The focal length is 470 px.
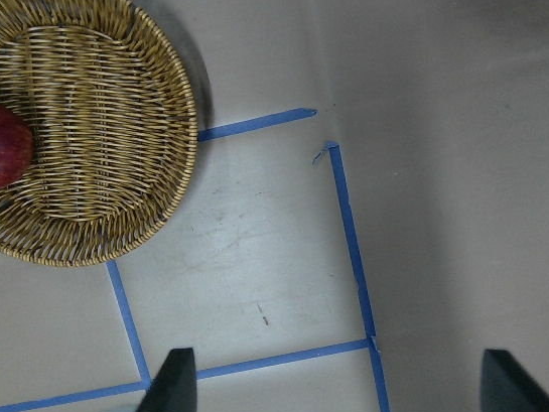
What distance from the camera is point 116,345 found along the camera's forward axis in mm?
479

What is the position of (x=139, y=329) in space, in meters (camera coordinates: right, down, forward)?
(-0.136, 0.125, 0.475)

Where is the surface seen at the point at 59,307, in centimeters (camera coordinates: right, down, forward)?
(-21.5, 10.2, 47.4)

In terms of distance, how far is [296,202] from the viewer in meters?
0.442

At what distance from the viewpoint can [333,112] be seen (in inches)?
16.69

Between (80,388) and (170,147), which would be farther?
(80,388)

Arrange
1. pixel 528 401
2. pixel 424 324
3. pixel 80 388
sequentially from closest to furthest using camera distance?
pixel 528 401 < pixel 424 324 < pixel 80 388

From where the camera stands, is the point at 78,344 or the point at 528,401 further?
the point at 78,344

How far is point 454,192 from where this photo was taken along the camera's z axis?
0.431 m

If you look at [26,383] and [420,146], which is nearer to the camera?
[420,146]

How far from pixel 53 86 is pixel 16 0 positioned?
0.240 feet

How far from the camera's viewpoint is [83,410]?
49.5cm

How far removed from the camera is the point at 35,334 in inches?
18.95

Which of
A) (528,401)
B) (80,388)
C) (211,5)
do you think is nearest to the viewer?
(528,401)

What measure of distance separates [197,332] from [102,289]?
0.341ft

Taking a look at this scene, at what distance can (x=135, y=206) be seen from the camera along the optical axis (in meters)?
0.442

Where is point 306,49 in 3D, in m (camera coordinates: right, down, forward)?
(0.029, -0.139, 0.415)

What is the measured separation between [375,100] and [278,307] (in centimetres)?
22.0

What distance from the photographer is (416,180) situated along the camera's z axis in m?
0.431

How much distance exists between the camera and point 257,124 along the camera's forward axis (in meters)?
0.430

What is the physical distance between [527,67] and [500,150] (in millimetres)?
75

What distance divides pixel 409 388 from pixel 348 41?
34.5 cm

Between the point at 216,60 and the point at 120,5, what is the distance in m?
0.088
